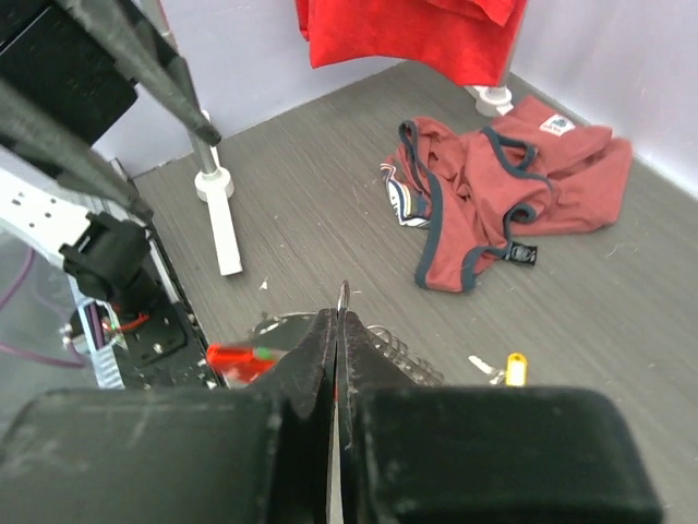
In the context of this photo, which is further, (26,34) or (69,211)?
(69,211)

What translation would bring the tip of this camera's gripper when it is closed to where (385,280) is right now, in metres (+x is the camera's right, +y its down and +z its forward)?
(0.059, 0.000, 0.432)

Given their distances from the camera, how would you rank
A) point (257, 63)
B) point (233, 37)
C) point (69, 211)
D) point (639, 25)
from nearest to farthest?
point (69, 211), point (639, 25), point (233, 37), point (257, 63)

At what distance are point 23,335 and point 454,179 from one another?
2.082ft

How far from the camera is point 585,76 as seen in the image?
0.708 meters

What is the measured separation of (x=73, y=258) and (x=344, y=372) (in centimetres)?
45.6

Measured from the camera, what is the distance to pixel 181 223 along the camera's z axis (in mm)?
665

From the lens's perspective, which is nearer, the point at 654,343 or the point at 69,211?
the point at 69,211

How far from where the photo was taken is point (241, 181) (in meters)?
0.705

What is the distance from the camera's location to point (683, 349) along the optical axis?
500 millimetres

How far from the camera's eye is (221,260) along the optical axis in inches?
23.18

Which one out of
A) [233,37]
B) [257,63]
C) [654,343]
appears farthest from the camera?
[257,63]

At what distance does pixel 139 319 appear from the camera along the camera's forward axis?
0.557 m

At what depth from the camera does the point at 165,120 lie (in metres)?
0.746

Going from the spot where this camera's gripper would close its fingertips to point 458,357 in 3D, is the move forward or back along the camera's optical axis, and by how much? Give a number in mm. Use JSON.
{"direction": "forward", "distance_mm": 366}

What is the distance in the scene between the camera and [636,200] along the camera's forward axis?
0.626m

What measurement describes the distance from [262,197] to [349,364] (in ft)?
2.025

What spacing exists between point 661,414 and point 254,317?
48.5 cm

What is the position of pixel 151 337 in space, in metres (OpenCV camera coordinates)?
(-0.246, 0.091, 0.547)

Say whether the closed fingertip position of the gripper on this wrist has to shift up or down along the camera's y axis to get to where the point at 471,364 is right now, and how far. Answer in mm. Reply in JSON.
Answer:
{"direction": "down", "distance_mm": 98}

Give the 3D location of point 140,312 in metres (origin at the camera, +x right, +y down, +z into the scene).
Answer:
(-0.265, 0.060, 0.556)

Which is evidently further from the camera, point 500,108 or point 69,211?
point 500,108

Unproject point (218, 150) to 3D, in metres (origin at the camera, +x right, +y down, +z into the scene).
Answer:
(-0.219, -0.206, 0.753)

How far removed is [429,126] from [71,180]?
1.854 feet

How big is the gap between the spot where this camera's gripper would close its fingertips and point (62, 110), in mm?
161

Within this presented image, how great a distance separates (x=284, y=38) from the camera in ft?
2.454

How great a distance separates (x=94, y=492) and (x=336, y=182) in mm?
674
